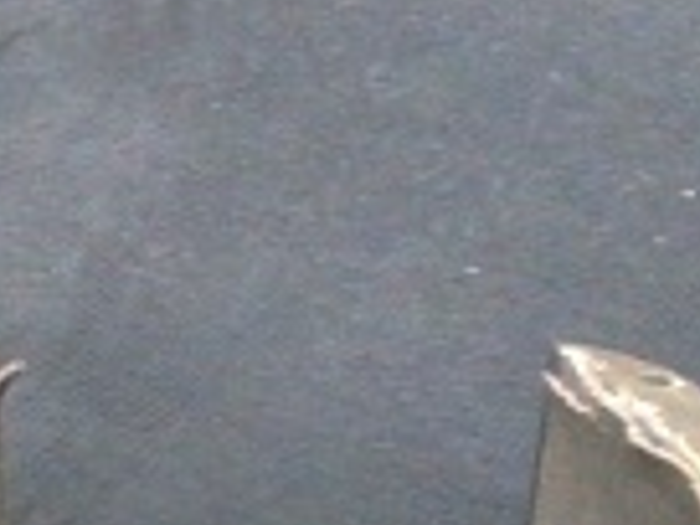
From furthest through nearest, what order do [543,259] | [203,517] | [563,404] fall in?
[543,259], [203,517], [563,404]

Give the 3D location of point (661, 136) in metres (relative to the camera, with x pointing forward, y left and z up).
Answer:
(0.208, -0.053, 0.021)

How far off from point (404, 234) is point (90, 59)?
8.1 cm

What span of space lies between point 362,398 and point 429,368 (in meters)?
0.012

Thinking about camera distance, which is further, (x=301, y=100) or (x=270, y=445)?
(x=301, y=100)

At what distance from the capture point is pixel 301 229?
0.614 feet

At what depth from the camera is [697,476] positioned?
8.7cm

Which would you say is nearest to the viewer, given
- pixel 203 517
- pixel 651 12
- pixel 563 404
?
pixel 563 404

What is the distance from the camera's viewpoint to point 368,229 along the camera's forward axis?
0.615 ft

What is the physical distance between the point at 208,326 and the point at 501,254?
0.160ft

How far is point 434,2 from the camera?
0.795 feet

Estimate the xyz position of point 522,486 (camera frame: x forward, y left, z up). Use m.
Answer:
(0.150, -0.022, -0.030)

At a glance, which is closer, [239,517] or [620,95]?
[239,517]

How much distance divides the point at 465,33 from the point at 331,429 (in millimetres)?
106

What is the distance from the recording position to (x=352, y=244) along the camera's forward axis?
184 millimetres

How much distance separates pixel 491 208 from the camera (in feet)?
0.631

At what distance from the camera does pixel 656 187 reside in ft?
0.648

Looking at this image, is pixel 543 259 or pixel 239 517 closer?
pixel 239 517

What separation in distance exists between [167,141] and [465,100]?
55 millimetres

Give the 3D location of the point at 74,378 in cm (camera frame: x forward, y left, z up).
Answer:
(15.9, 4.0, -1.7)

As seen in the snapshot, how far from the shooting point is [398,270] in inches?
7.11

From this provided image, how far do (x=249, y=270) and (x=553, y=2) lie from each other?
0.323ft

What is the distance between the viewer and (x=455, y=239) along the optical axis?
0.612ft
